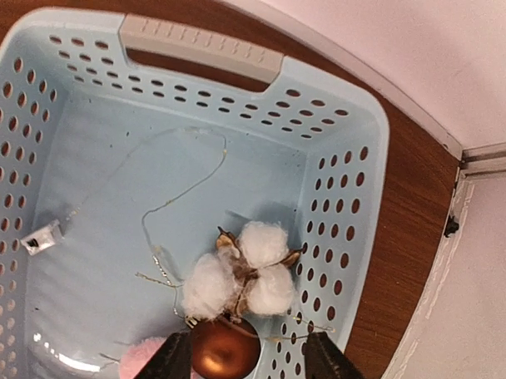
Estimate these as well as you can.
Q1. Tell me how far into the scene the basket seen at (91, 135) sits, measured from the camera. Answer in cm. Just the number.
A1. 18

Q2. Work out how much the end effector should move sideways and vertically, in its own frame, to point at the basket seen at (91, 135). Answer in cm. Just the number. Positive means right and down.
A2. (-11, -6)

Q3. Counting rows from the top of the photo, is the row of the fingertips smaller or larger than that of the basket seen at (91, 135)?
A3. larger

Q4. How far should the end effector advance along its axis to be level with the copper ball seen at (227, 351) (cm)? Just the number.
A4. 4

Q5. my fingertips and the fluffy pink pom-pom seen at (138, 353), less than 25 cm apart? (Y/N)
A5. Y

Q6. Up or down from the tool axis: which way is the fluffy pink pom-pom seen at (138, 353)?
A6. down

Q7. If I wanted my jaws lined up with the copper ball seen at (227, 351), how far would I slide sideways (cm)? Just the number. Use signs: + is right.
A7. -1

